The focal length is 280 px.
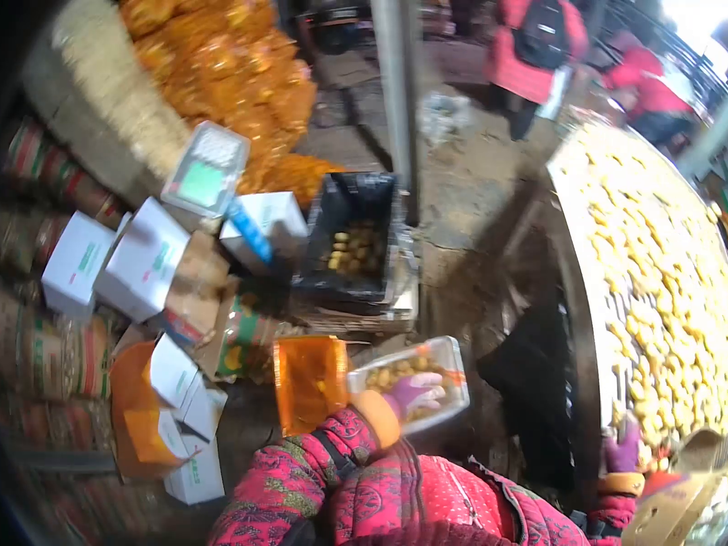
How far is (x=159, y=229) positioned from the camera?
0.927 m

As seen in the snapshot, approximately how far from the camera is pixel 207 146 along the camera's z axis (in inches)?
20.89

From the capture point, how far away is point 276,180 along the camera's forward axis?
1442 mm

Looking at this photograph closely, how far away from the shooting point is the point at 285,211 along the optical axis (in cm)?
116.9

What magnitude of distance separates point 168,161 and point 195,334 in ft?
2.444

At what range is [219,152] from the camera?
553 mm

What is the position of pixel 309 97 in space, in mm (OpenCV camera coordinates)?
(-465, -1371, 1861)

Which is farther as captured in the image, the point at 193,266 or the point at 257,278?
the point at 257,278

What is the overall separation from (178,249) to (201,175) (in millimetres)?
659

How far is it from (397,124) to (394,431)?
2.940 feet

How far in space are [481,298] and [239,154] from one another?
1.221 meters

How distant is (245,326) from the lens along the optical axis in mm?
1149

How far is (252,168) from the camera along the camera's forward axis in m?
1.550

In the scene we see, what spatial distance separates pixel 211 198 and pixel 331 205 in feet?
1.490

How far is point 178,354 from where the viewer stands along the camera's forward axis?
3.351ft

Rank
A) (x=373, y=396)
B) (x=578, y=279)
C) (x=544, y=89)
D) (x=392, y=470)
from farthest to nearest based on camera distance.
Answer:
1. (x=544, y=89)
2. (x=578, y=279)
3. (x=373, y=396)
4. (x=392, y=470)

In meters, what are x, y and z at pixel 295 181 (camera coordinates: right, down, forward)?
(-0.365, -0.477, 1.391)

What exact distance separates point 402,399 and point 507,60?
1677mm

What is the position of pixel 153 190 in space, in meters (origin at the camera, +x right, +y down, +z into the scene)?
(-0.875, -0.336, 0.874)

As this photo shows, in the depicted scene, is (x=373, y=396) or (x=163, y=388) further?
(x=163, y=388)

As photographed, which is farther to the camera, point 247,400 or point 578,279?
point 247,400

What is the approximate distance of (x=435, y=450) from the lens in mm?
1158

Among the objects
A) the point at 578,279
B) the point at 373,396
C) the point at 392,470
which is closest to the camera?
the point at 392,470
